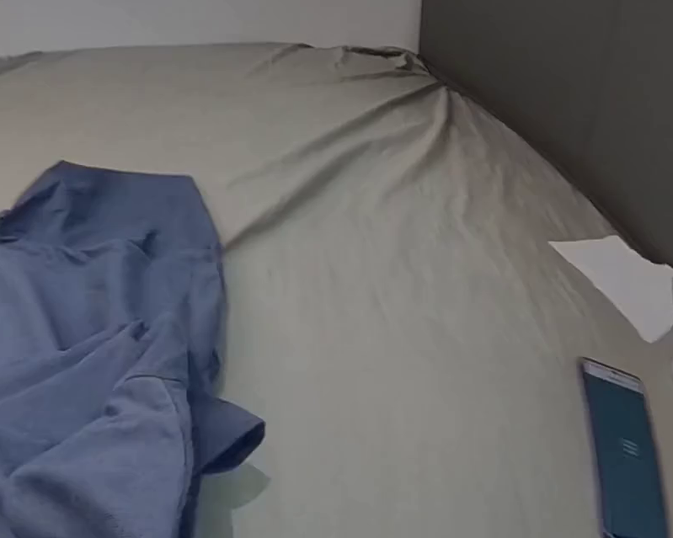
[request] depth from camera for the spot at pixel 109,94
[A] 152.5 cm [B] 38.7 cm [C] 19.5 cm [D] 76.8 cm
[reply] D
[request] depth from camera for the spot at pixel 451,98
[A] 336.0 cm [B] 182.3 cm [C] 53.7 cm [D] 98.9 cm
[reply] D
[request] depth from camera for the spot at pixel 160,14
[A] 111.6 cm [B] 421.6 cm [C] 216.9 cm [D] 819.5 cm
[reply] A
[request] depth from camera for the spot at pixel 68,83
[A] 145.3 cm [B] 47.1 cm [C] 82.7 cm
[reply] C
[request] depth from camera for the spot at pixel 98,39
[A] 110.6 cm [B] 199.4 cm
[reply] A
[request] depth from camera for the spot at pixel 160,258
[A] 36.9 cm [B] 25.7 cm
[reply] A
